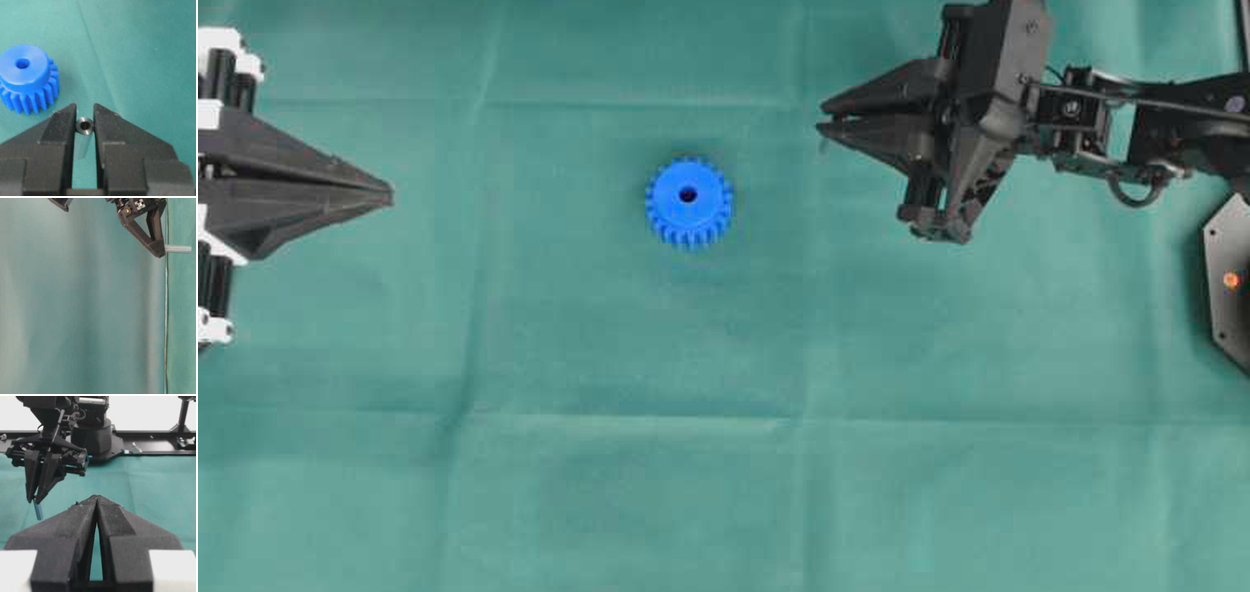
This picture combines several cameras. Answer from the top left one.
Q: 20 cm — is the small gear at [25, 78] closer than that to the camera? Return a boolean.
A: false
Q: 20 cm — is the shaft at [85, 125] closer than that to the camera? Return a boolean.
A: true
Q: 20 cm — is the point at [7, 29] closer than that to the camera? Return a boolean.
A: false
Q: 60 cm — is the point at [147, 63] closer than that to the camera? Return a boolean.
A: true
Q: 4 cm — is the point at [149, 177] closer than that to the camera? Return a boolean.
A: false
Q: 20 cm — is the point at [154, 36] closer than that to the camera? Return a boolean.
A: false
